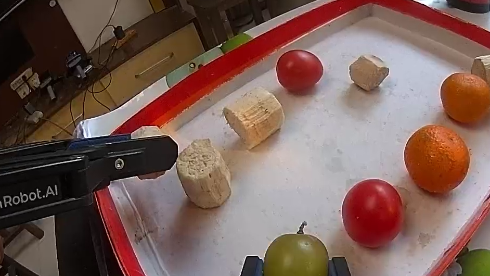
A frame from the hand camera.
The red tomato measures 0.028 m across.
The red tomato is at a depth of 0.137 m.
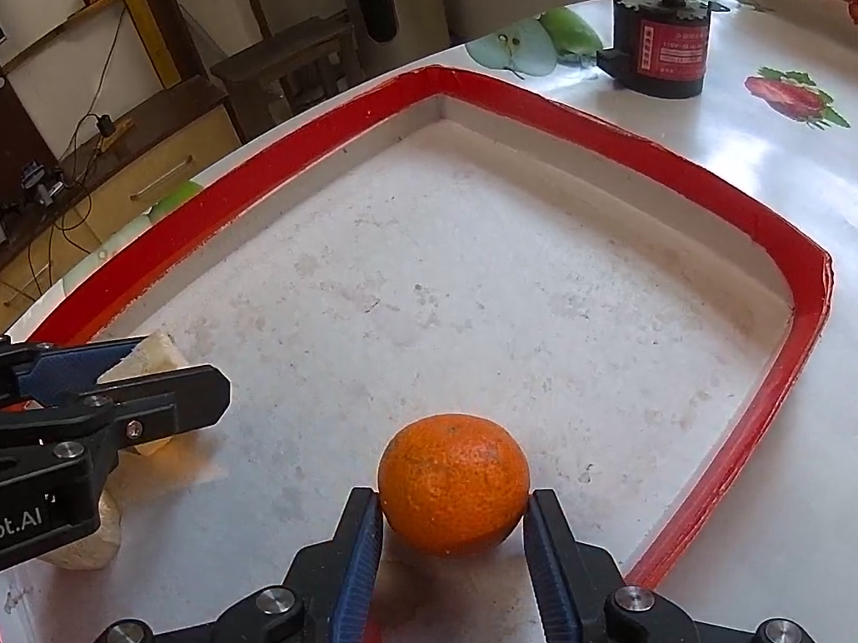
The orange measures 0.034 m across.
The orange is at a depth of 0.106 m.
